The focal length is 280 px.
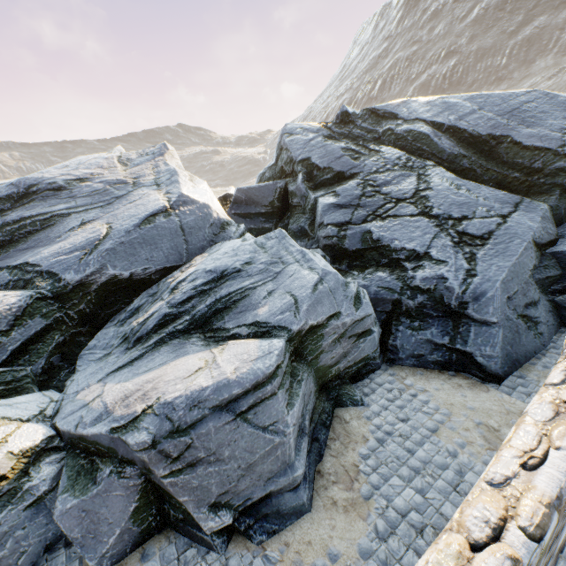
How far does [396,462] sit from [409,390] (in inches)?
75.4

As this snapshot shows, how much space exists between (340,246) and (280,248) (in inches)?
81.2

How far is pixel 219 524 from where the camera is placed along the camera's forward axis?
420cm

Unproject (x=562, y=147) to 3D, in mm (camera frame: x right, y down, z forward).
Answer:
(8361, -4055, 8453)

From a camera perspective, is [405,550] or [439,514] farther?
[439,514]

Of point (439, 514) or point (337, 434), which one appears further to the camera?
point (337, 434)

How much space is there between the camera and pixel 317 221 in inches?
388

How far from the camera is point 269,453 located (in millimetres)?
4492

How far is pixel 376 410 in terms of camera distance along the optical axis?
247 inches

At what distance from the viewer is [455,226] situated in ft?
25.1

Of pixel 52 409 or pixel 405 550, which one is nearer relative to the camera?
pixel 405 550

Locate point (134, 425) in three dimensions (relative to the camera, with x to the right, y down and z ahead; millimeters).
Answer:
(-2233, 2153, 4266)

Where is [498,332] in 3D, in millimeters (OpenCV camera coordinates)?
(4872, 1130, 6402)

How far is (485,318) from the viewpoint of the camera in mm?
6449

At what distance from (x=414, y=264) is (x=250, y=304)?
4.45 m

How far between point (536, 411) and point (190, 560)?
5.01m

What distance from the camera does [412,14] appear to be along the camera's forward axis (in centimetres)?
7744

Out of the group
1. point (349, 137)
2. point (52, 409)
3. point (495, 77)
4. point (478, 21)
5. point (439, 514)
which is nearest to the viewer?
point (439, 514)

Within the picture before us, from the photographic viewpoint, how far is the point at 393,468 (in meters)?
5.07

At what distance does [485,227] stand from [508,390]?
396cm

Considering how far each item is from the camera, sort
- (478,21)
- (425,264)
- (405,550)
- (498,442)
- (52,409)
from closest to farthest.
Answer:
(405,550) → (498,442) → (52,409) → (425,264) → (478,21)

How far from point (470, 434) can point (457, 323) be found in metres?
2.49

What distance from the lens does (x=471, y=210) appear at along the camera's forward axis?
7797 millimetres
